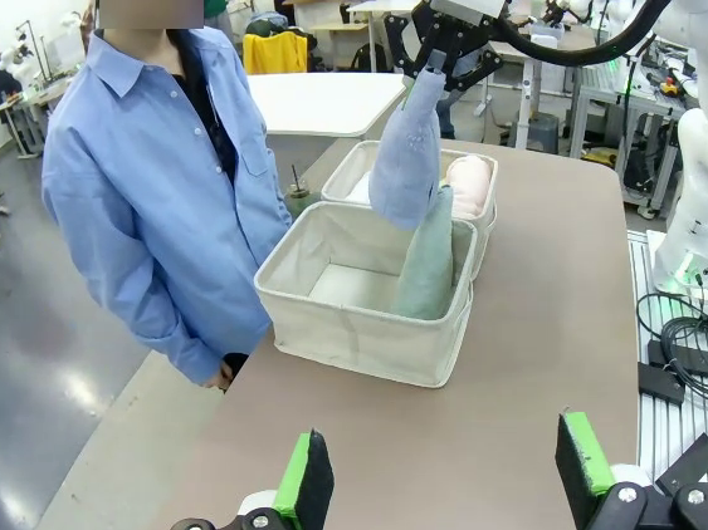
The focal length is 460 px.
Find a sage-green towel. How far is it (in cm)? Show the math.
Position in the image: (425, 281)
Opposite edges: (409, 247), (452, 257)
Size in the image = √((452 - 409)² + (257 - 247)²) = 44 px
Physical size ≈ 6.3 cm
Distance from the camera = focal length × physical size / size in the image = 460 × 6.3 / 44 = 65.9 cm
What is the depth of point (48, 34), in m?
3.04
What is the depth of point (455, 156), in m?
0.84
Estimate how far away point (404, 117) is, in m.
0.45
